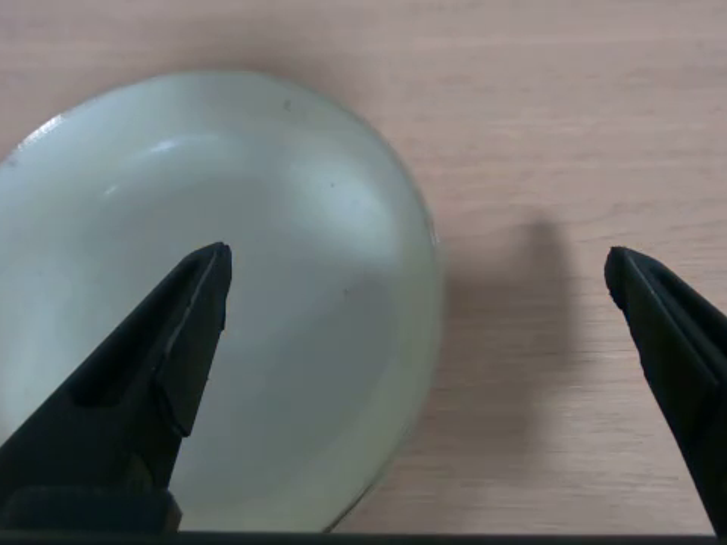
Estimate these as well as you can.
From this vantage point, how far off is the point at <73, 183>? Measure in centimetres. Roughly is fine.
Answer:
16
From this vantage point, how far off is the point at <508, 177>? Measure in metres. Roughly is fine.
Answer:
0.16
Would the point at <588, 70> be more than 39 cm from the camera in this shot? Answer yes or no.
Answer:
No
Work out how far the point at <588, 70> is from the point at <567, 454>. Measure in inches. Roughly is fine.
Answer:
5
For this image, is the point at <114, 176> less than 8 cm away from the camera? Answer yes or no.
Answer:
No
